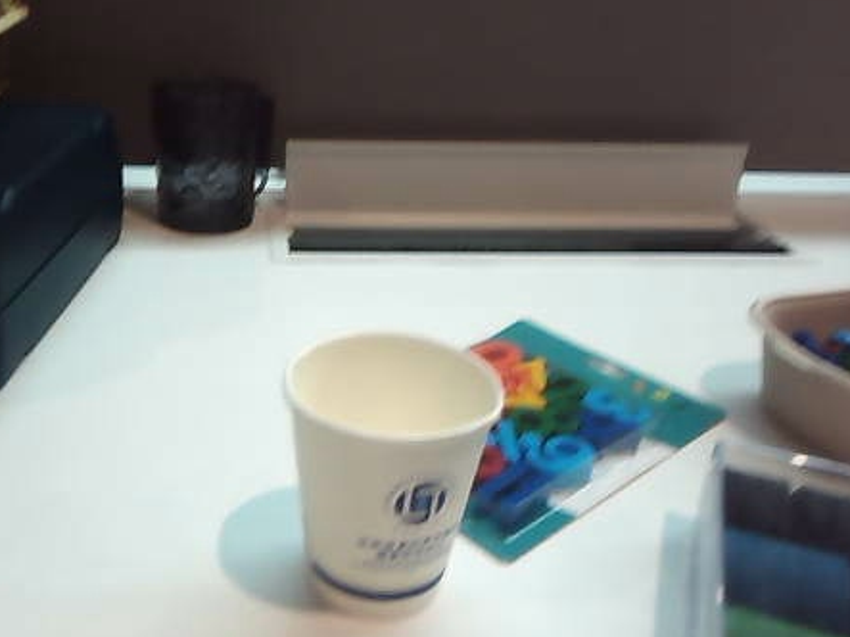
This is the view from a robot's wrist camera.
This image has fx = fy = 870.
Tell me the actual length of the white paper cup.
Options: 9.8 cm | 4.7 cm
9.8 cm

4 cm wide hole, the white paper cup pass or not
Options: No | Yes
No

